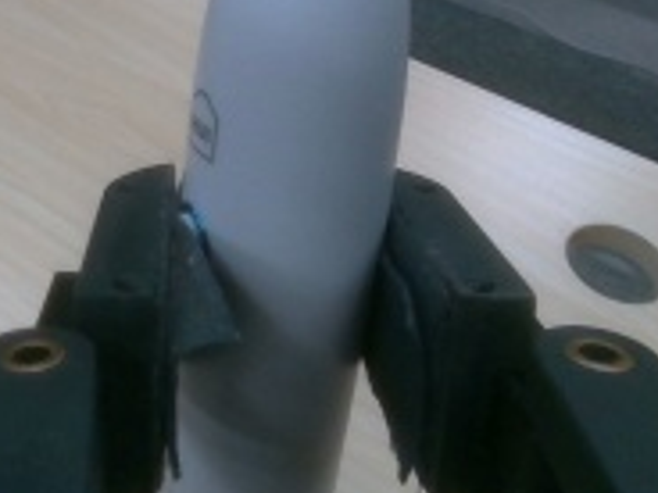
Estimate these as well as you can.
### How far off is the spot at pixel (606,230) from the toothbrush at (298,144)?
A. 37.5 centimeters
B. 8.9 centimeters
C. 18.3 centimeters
A

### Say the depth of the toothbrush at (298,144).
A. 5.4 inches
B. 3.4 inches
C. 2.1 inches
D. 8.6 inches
B

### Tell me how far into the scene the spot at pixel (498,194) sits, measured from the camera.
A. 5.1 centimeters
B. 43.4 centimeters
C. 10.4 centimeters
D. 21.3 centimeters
B

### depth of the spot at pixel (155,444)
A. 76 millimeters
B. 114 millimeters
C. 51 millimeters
A

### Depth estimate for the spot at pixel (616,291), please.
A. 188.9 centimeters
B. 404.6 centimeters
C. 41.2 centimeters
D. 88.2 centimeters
C

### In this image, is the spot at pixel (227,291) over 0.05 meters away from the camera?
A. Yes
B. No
A

